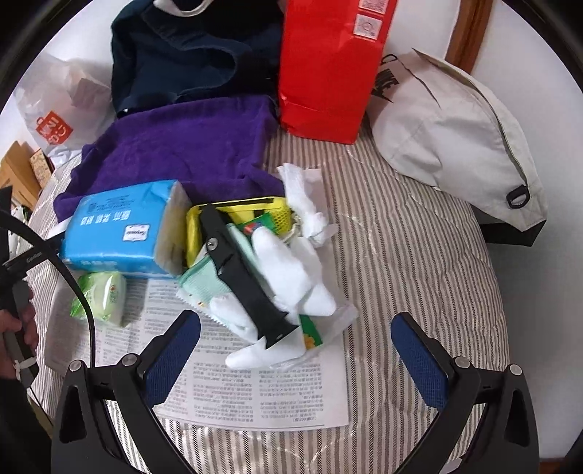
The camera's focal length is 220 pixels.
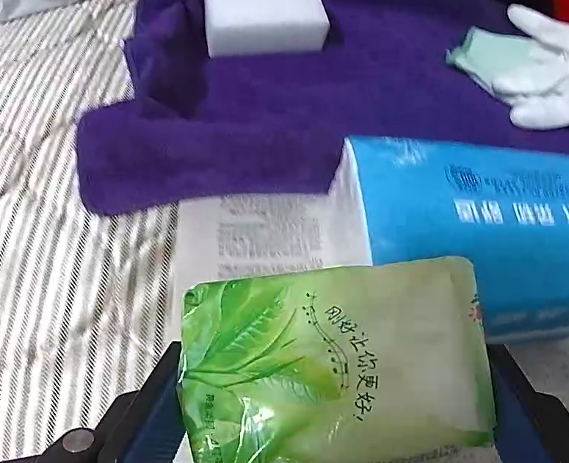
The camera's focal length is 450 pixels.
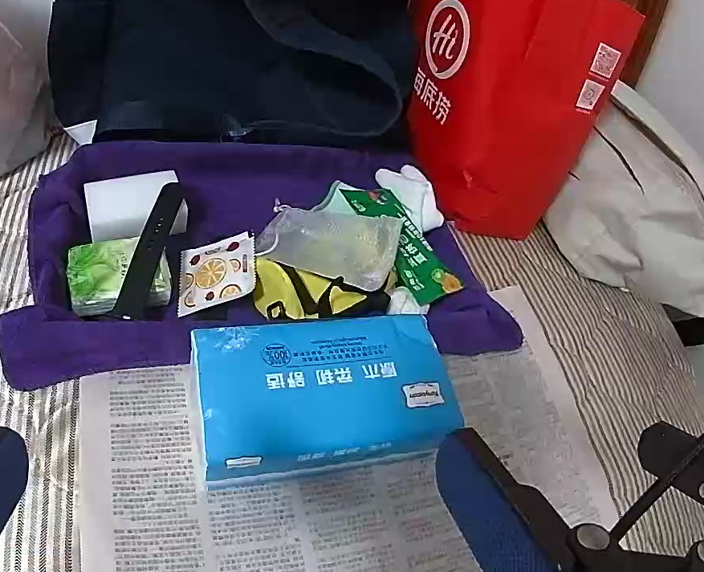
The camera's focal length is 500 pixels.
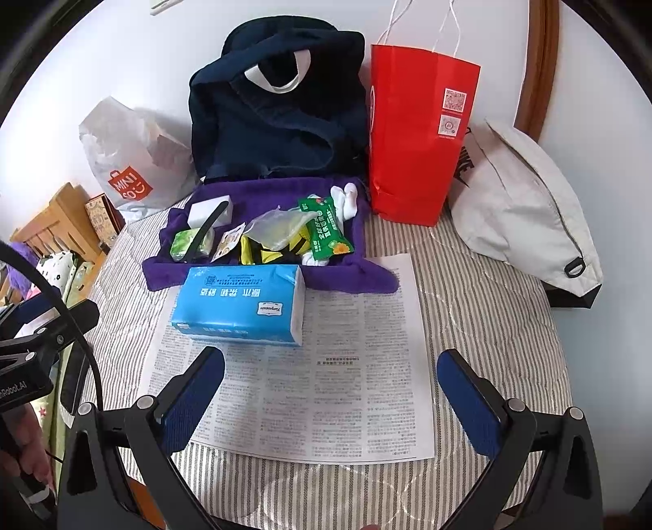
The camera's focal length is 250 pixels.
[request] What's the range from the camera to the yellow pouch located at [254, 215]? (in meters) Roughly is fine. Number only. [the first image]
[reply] 0.21
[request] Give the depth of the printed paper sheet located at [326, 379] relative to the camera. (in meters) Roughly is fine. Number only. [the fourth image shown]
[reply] 0.27
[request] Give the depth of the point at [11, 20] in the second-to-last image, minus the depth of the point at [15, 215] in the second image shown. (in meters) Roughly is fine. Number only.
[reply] 0.16
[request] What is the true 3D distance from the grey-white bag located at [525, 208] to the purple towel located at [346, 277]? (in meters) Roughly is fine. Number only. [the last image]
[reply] 0.26
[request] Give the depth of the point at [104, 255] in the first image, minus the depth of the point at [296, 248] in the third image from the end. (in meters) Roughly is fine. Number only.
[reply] -0.08
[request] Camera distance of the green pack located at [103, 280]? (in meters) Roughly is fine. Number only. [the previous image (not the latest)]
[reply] 0.31
